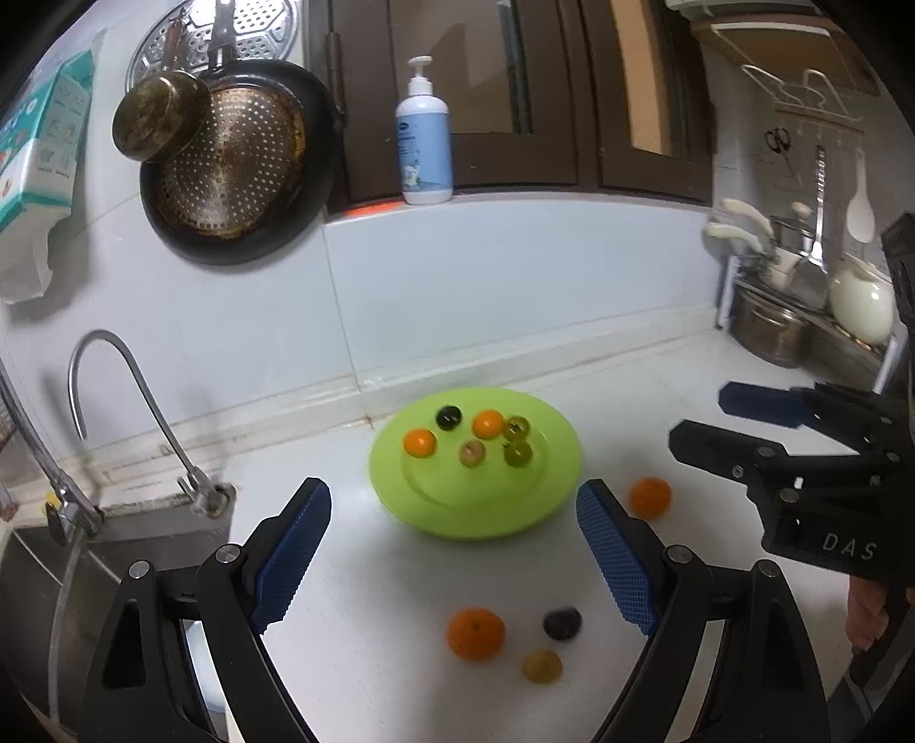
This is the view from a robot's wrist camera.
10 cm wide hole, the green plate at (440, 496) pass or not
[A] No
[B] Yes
A

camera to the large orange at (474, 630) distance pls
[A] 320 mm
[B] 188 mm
B

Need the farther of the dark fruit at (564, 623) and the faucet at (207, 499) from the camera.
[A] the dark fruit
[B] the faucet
B

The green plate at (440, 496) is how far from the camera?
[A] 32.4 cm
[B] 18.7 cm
A

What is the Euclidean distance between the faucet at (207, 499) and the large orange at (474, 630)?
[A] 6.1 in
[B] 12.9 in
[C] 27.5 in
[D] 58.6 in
B

